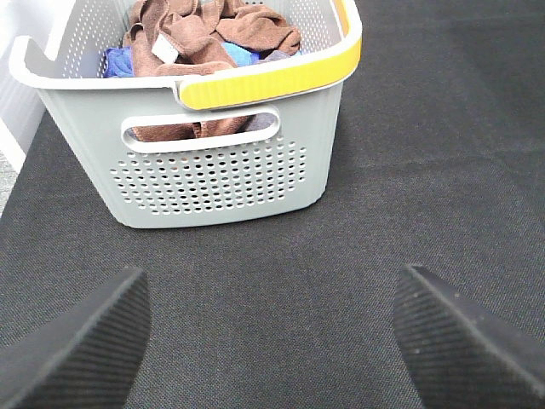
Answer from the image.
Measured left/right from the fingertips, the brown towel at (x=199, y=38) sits 7 cm to the left.
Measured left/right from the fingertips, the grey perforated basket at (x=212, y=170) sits 5 cm to the left.
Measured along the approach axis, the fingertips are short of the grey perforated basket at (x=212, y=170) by 25 cm.
